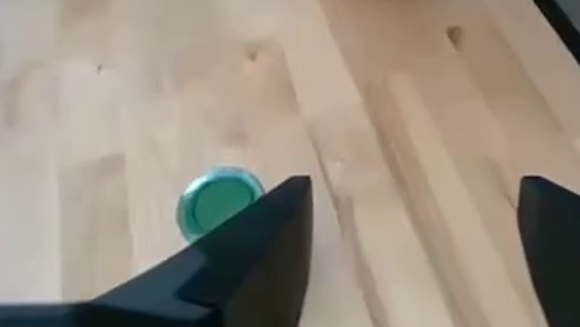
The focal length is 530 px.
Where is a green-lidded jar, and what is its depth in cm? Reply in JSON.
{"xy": [226, 190], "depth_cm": 26.6}
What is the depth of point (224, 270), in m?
0.068
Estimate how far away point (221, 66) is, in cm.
44.9
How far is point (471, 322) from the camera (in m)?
0.330
